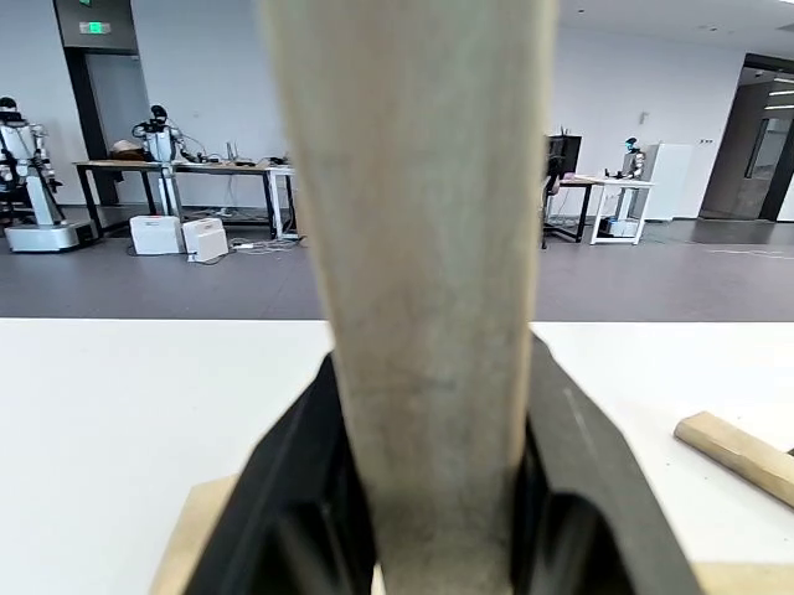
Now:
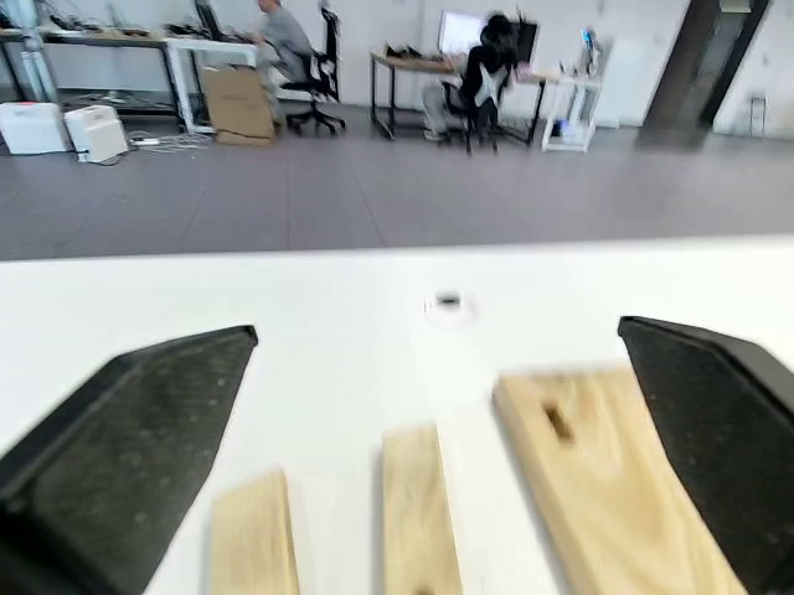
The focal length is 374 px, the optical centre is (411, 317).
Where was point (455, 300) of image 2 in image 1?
hidden
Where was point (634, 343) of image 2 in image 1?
on the gripper
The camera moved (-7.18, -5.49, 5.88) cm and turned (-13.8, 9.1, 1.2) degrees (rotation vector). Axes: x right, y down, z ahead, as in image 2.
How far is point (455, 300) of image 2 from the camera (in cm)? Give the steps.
Same point in image 1: hidden, so can't triangulate
Depth ≈ 42.9 cm
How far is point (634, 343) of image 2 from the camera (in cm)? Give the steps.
Same point in image 1: it moves with the camera, so can't triangulate
Depth ≈ 9.2 cm
